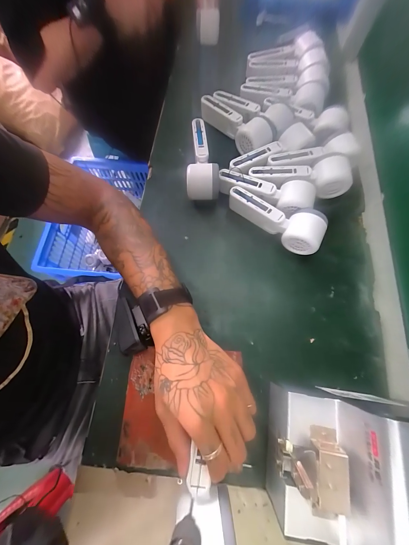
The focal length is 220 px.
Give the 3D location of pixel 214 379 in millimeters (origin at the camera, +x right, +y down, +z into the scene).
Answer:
(10, 107, 223)

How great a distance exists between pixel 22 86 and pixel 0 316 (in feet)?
4.863

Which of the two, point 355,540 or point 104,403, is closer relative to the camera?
point 355,540

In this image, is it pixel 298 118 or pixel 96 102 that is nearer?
pixel 298 118

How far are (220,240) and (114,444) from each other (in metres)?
0.336

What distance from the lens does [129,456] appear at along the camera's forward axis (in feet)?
0.839

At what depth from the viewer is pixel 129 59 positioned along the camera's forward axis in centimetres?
42.1

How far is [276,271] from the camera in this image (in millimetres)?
363

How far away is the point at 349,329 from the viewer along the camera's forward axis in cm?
33.9

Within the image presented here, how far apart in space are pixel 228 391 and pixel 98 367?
0.336 metres

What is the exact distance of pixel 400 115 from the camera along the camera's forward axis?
2.657 feet

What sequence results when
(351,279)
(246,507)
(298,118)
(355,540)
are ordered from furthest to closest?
(298,118), (351,279), (246,507), (355,540)

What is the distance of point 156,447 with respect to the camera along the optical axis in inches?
10.18

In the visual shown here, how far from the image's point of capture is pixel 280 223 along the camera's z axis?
35.6 cm

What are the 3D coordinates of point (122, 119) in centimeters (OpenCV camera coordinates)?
(-24.8, -45.9, 66.8)

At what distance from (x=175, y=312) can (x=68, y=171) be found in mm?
225

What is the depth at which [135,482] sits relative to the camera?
281 mm

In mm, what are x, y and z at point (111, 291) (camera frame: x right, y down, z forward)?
(-220, 46, 527)

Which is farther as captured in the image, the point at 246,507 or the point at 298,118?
the point at 298,118

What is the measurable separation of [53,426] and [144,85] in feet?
2.279

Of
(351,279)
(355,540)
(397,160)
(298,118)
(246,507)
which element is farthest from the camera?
(397,160)

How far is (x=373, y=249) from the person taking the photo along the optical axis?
37.3cm

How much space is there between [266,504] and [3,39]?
201.5 centimetres
